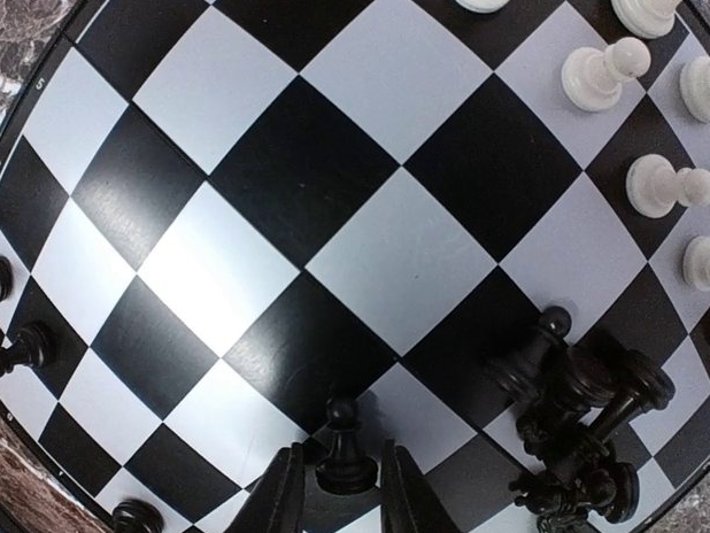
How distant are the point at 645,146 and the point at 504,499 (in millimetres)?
107

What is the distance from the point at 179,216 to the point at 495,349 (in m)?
0.084

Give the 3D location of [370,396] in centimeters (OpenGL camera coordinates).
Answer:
(0.4, -3.2, -9.5)

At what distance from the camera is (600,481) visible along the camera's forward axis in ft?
0.252

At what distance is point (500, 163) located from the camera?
0.272 ft

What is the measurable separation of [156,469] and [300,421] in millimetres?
56

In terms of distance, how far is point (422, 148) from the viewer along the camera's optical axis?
0.273 ft

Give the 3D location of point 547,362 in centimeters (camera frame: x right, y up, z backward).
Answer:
(4.7, -2.3, -8.7)

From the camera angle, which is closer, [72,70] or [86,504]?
[72,70]

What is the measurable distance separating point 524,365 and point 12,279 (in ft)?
0.499

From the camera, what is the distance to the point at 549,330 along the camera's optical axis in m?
0.083

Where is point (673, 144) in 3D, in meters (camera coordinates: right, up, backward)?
(0.086, 0.032, -0.079)

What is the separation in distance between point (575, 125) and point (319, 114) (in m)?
0.060

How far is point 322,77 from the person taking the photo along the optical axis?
0.081 metres

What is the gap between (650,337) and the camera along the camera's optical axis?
89 mm

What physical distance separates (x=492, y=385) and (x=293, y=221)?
6.3 cm

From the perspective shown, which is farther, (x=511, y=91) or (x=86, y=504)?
(x=86, y=504)

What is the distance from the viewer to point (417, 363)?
0.303ft

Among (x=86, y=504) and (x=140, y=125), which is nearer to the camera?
(x=140, y=125)

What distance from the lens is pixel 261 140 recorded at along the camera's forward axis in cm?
8.5

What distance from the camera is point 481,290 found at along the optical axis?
0.088m
